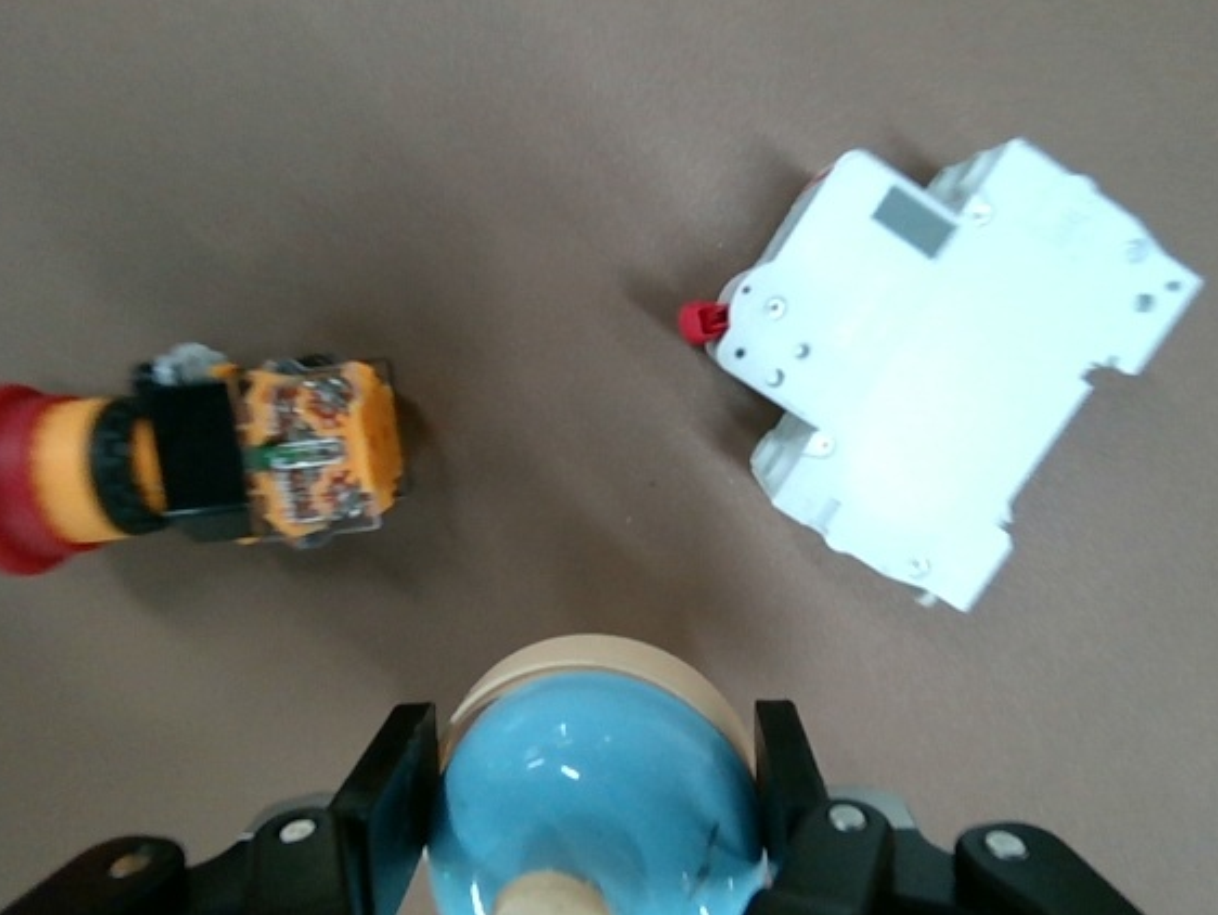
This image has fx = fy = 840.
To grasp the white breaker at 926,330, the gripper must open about 6 centimetres.
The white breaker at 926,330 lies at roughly 15 centimetres from the camera.
